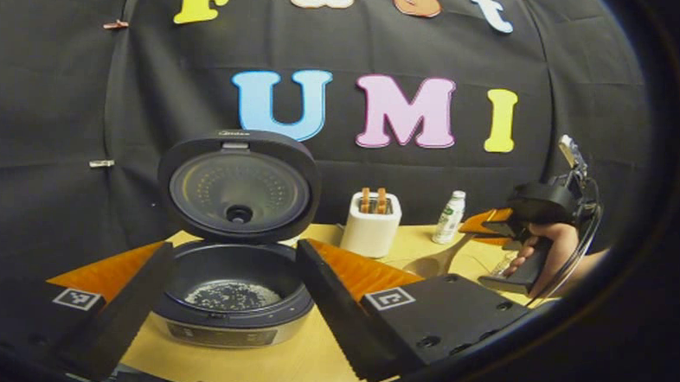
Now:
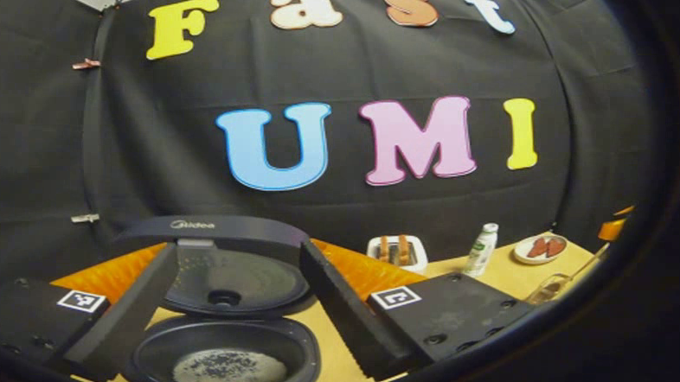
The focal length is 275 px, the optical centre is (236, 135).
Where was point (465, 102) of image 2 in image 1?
[451, 85]
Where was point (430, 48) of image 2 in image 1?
[428, 36]
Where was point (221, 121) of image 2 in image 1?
[236, 79]
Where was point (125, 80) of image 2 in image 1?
[150, 40]
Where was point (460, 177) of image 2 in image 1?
[439, 149]
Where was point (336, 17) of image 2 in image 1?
[348, 1]
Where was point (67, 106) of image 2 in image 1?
[95, 60]
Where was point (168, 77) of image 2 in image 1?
[191, 39]
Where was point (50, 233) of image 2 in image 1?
[69, 176]
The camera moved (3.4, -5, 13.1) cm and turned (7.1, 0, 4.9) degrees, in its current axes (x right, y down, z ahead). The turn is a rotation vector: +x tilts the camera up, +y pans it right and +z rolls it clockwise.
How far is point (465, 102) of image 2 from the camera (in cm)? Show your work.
Match in image 1: (451, 85)
Lens distortion: too large to triangulate
Depth by eye ≈ 64.1 cm
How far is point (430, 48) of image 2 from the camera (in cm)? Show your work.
Match in image 1: (428, 36)
Lens distortion: too large to triangulate
Depth by eye ≈ 69.8 cm
